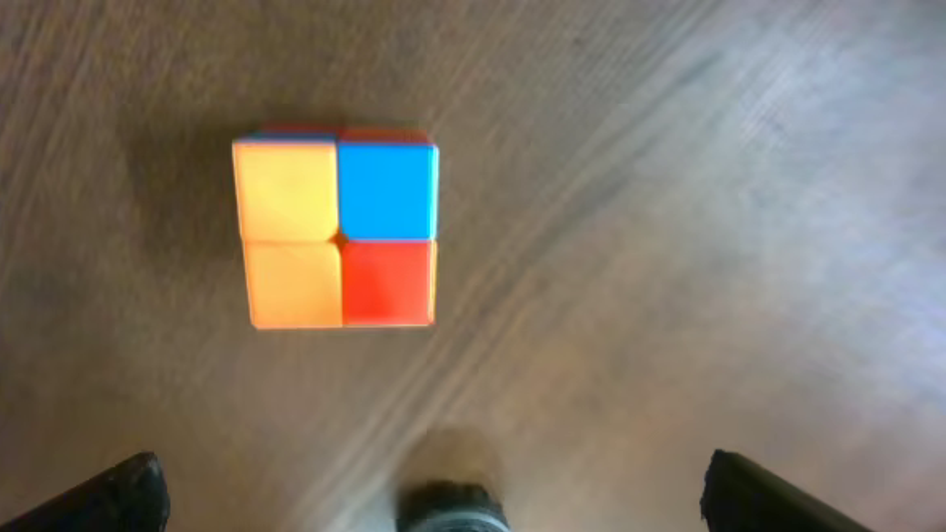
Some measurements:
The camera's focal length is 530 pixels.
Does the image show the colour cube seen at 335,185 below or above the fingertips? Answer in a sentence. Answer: In the image, the colour cube seen at 335,185 is above the fingertips.
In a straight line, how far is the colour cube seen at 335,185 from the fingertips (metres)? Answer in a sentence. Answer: The Euclidean distance from the gripper fingertips to the colour cube seen at 335,185 is 0.074 meters.
